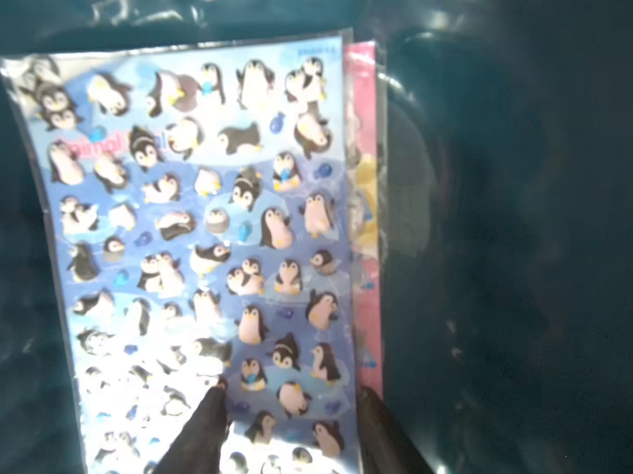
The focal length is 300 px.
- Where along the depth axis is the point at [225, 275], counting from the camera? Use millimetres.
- 93 millimetres or so.
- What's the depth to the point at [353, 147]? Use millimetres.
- Roughly 89 millimetres from the viewpoint.
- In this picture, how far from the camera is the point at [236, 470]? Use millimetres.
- It's about 97 millimetres away.
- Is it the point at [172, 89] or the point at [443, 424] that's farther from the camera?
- I think the point at [443, 424].
